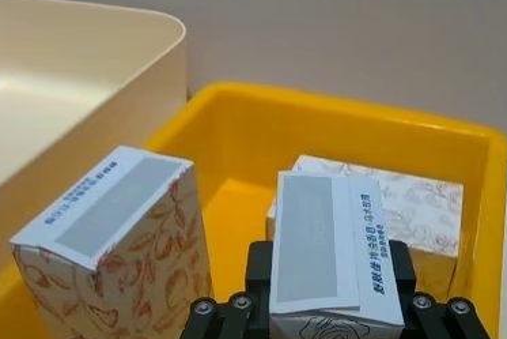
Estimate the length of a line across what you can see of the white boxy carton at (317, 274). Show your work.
Actual size ≈ 3.4 cm
Opposite edges: (273, 273), (394, 276)
Apparent size = √((394 − 273)² + (276 − 273)²) = 121 px
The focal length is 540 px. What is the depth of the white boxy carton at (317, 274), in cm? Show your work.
Depth = focal length × actual size / apparent size = 540 × 3.4 / 121 = 15.2 cm
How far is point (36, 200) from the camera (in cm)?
25.6
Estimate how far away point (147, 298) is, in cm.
19.0
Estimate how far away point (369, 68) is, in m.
0.40
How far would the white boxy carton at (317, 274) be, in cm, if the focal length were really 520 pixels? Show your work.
Depth = focal length × actual size / apparent size = 520 × 3.4 / 121 = 14.6 cm
